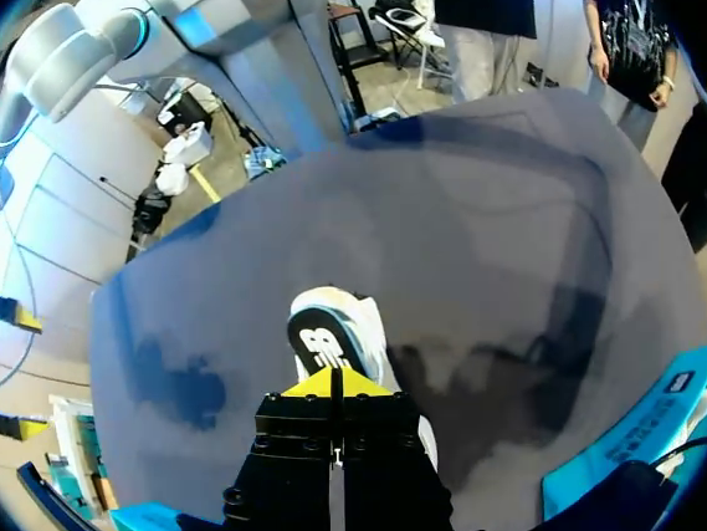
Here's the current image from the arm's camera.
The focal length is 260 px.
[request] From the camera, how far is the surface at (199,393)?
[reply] About 35.3 cm.
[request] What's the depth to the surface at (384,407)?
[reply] About 8.0 cm.
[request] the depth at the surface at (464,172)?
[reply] About 37.8 cm.
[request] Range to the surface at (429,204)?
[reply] About 37.2 cm.
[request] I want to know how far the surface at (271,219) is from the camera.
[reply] About 43.8 cm.
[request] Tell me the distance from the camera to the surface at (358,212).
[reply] About 39.8 cm.
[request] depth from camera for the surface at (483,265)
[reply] About 32.1 cm.
